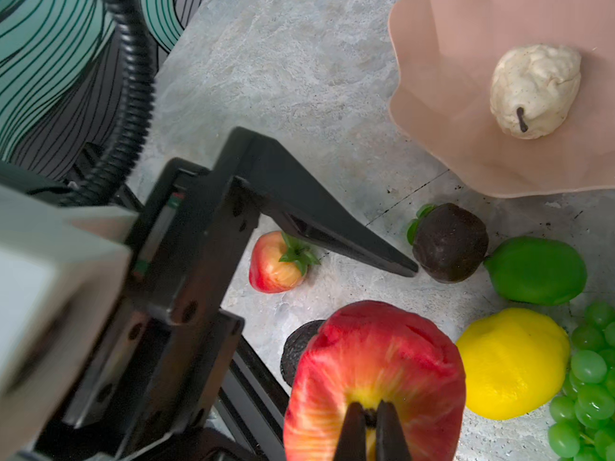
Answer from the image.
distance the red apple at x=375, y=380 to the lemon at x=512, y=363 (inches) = 5.7
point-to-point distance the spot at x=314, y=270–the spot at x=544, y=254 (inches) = 8.5
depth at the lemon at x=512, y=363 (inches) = 7.2
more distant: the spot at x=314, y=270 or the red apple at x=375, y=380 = spot at x=314, y=270
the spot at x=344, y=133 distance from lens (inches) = 14.1
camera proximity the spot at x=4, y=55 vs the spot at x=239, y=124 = spot at x=239, y=124
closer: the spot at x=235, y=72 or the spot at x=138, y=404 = spot at x=138, y=404
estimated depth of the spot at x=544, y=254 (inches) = 7.6
